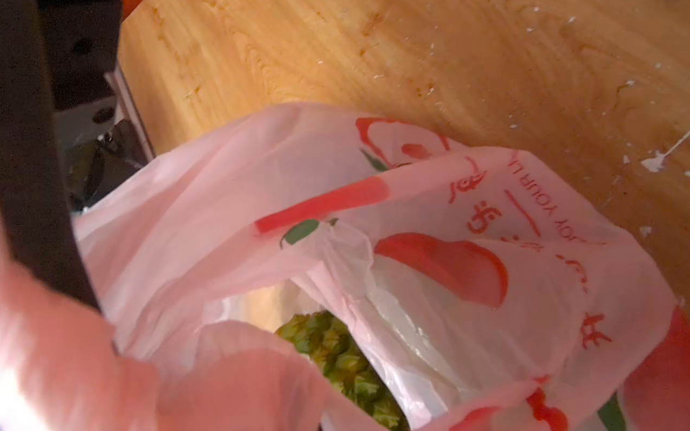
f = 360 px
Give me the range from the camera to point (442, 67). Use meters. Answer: 0.337 m
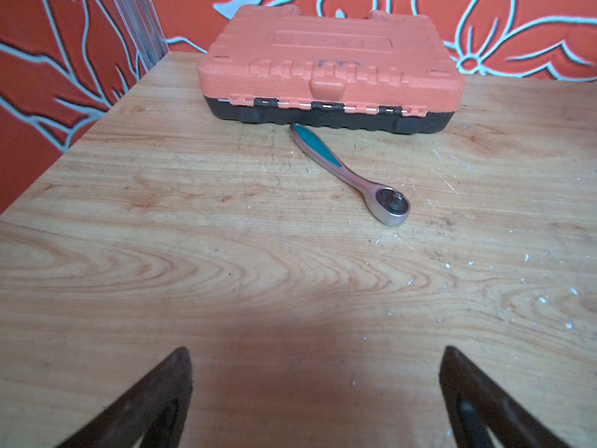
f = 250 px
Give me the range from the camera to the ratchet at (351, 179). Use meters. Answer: 0.221 m
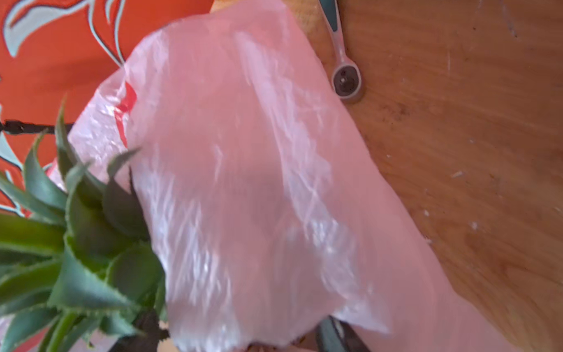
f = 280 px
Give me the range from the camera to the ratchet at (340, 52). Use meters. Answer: 0.276 m
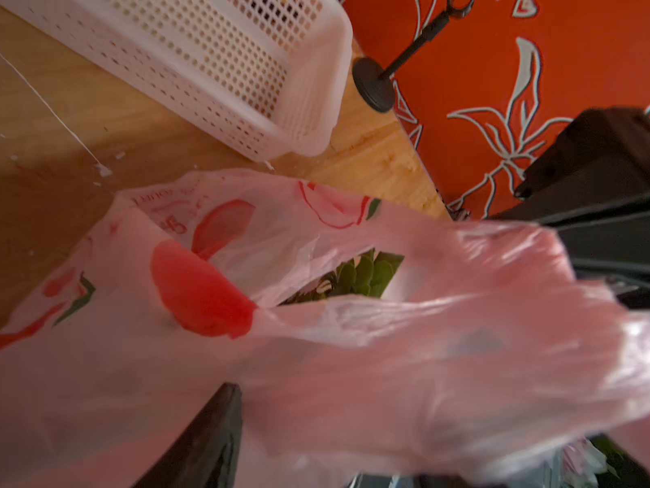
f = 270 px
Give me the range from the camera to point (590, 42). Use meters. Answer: 0.434 m
